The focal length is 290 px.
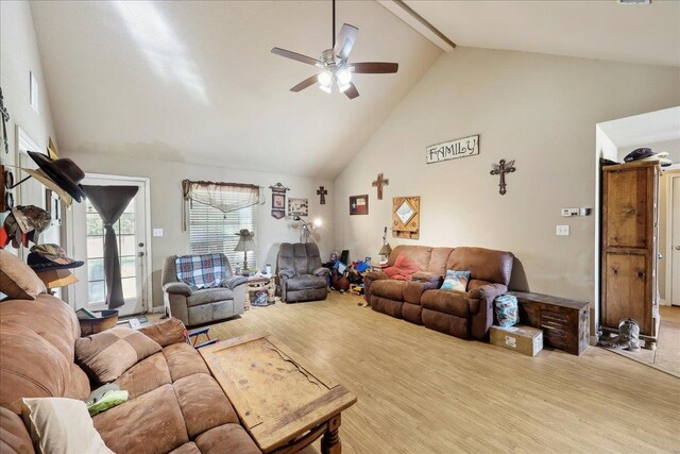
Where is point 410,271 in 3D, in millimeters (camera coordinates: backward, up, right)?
(-4535, -704, 1115)

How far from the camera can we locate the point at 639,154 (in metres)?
3.10

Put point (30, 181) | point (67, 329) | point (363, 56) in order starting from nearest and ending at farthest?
1. point (67, 329)
2. point (30, 181)
3. point (363, 56)

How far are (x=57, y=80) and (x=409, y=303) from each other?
4820mm

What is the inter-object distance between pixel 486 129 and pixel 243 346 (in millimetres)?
4010

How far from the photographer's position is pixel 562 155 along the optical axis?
335 cm

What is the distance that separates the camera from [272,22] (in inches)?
123

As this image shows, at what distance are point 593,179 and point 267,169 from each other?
490 cm

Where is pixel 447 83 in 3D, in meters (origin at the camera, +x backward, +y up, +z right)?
(-4.41, 2.20, 1.66)

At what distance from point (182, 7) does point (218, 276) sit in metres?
3.44

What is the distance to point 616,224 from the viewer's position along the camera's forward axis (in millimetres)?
3172

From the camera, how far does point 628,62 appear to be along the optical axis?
290cm

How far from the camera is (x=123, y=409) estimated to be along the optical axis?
143 cm

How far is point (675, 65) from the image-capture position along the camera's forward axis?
2.65 m

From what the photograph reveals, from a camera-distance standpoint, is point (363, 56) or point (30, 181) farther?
point (363, 56)

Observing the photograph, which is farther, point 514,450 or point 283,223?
point 283,223

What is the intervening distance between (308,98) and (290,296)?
3191 mm

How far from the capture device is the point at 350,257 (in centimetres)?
629

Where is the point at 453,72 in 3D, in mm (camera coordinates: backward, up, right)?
(-4336, 2325, 1707)

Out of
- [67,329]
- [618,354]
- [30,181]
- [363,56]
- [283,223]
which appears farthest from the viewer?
[283,223]

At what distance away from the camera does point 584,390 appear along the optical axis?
7.72ft

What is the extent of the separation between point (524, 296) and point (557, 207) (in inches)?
43.8

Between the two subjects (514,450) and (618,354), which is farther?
(618,354)
